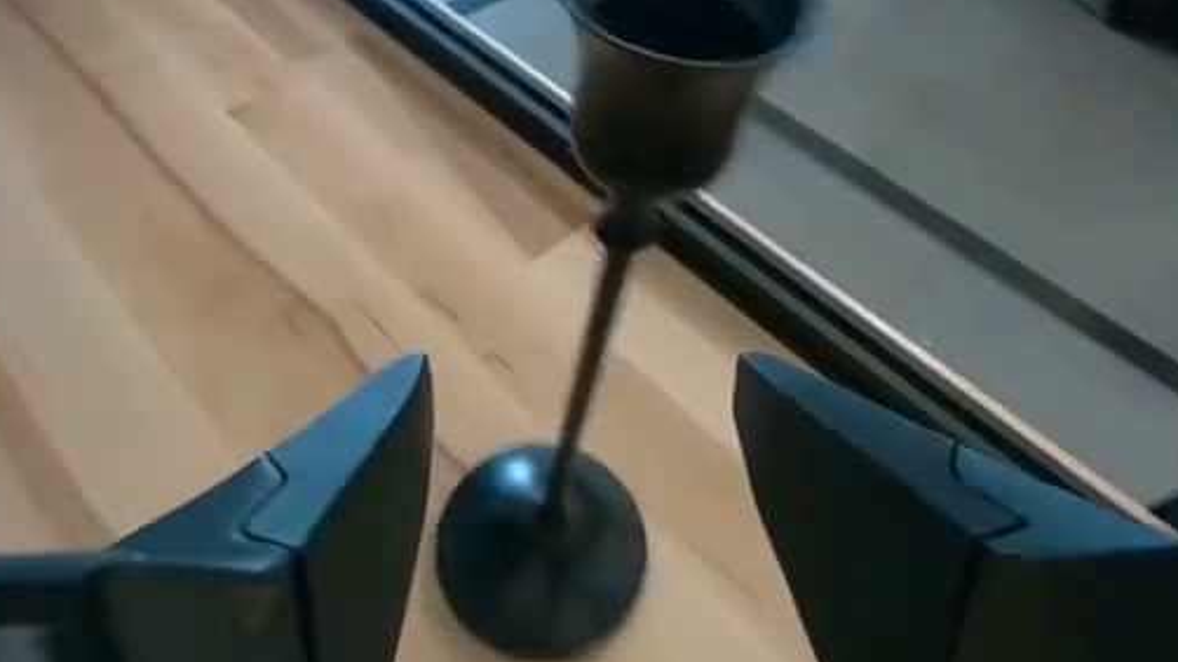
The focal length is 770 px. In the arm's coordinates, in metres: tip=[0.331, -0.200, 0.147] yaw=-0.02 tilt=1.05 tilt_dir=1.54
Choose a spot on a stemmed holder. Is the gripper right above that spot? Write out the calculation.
Stemmed holder: at (686, 1)
Going straight down, the gripper lands at: (549, 657)
Offset right in the picture ≈ 0.007 m
Offset up in the picture ≈ 0.031 m
Picture right, in the arm's axes = (cos(yaw), sin(yaw)) = (cos(-0.02), sin(-0.02)) = (1.000, -0.020)
Picture up, in the arm's axes = (-sin(yaw), cos(yaw)) = (0.020, 1.000)
Move = offset right * picture right + offset up * picture up = 0.007 * (1.000, -0.020) + 0.031 * (0.020, 1.000) = (0.008, 0.031) m
Goal = tip + move = (0.331, -0.200) + (0.008, 0.031) = (0.339, -0.169) m
Length of the move = sqrt(0.008^2 + 0.031^2) = 0.032 m
Lined up (within 0.02 m)? 0.032 >= 0.02, so no
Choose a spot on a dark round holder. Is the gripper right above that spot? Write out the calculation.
Dark round holder: at (540, 564)
Going straight down, the gripper lands at: (549, 657)
Offset right in the picture ≈ -0.003 m
Offset up in the picture ≈ 0.024 m
Picture right, in the arm's axes = (cos(yaw), sin(yaw)) = (cos(-0.02), sin(-0.02)) = (1.000, -0.020)
Picture up, in the arm's axes = (-sin(yaw), cos(yaw)) = (0.020, 1.000)
Move = offset right * picture right + offset up * picture up = -0.003 * (1.000, -0.020) + 0.024 * (0.020, 1.000) = (-0.003, 0.024) m
Goal = tip + move = (0.331, -0.200) + (-0.003, 0.024) = (0.328, -0.176) m
Length of the move = sqrt((-0.003)^2 + 0.024^2) = 0.024 m
Lined up (within 0.02 m)? 0.024 >= 0.02, so no
